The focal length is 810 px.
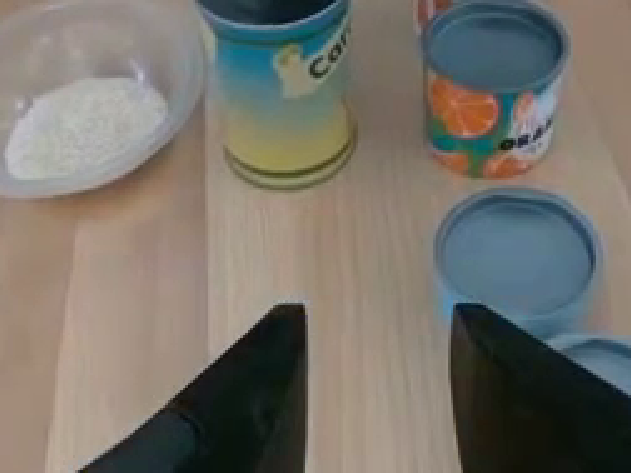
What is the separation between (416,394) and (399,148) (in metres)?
0.13

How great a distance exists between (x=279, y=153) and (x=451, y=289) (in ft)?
0.36

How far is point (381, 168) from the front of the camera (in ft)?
1.31

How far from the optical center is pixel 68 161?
46.6 centimetres

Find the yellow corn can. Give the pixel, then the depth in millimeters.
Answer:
(274, 61), 335 millimeters

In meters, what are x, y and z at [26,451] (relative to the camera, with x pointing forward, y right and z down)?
(0.376, -0.134, 0.099)

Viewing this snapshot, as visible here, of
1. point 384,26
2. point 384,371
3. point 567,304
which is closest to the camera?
point 567,304

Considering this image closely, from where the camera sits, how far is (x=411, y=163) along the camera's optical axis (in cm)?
40.0

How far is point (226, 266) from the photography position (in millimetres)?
372

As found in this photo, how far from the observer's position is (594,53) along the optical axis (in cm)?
49.5

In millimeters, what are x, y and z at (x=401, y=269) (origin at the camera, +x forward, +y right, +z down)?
(363, 38, 14)

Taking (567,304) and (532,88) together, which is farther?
(532,88)

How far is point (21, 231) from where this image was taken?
1.491 ft

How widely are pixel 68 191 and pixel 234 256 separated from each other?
115mm

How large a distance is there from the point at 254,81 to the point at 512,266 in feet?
0.43

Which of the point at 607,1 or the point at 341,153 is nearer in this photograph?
the point at 341,153

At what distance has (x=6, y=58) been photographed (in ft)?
1.59

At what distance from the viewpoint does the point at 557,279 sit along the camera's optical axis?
32.0cm
